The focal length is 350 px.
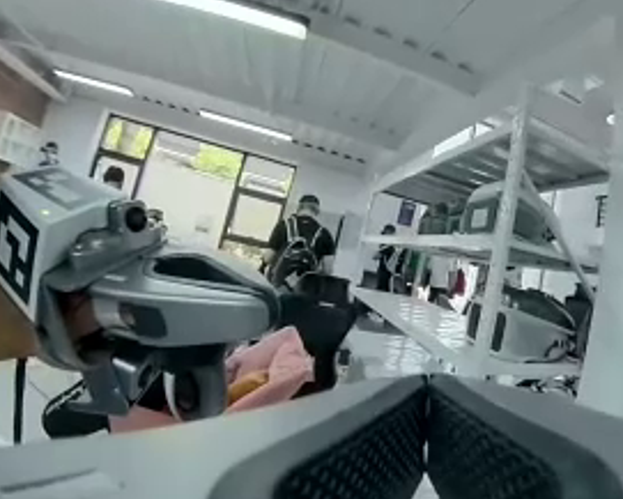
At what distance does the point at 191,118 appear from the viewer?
18.712 feet

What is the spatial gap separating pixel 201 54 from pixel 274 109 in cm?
108.5

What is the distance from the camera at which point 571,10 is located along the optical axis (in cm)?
128.0

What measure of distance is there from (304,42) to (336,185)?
3078mm

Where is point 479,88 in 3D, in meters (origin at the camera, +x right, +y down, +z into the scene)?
(1.256, -1.280, 2.322)

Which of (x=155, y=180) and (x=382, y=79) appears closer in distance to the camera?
(x=382, y=79)

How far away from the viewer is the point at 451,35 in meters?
2.000

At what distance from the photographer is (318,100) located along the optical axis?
392.4 centimetres

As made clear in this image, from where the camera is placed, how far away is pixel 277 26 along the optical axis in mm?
2021

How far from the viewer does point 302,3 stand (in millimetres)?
2214

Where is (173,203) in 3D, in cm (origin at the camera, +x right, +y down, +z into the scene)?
(-228.0, -71.0, 589.9)

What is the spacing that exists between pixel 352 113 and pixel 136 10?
2547mm

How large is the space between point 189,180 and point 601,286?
5.882 metres

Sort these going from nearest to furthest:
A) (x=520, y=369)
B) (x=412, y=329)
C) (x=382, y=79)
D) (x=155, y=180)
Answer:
(x=520, y=369)
(x=412, y=329)
(x=382, y=79)
(x=155, y=180)

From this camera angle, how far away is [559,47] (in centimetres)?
137.0

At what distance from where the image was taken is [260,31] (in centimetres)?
278.3

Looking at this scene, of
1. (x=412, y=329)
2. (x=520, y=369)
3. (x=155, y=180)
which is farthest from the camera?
(x=155, y=180)

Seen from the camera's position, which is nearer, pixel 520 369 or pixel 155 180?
pixel 520 369

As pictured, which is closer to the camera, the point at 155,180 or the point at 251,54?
the point at 251,54

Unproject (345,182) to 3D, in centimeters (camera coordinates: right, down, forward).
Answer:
(53.6, -109.2, 570.3)

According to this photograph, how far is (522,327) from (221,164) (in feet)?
18.065

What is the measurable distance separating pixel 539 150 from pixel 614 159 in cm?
31.5

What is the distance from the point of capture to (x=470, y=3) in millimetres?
1630
